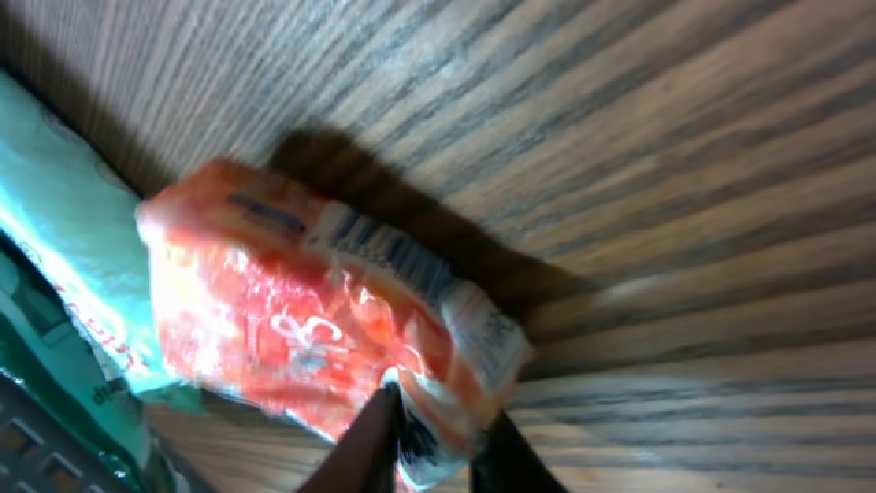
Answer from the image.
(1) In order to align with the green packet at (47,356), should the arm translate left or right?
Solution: Left for the green packet at (47,356).
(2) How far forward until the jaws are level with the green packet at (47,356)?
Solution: Close to 29 mm.
